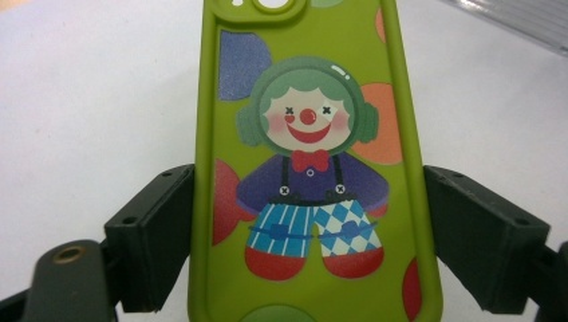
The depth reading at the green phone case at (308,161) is 3.6 inches.
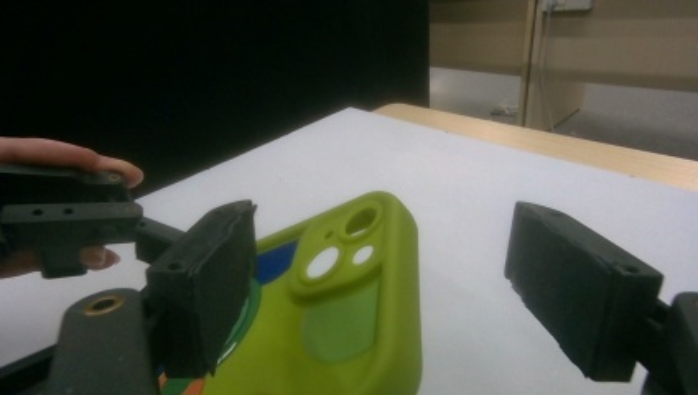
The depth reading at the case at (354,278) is 3.8 inches.
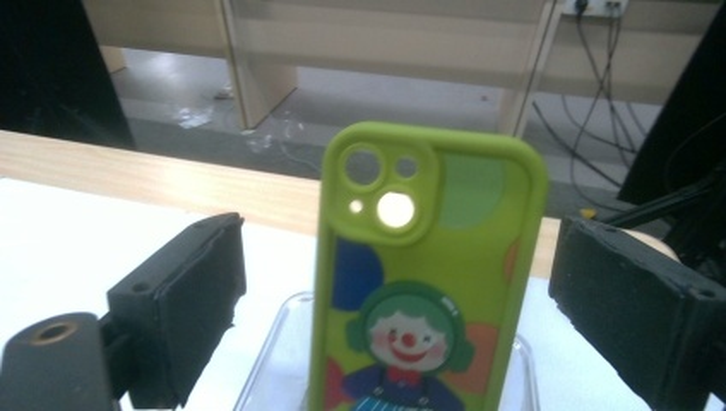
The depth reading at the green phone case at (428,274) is 5.3 inches.
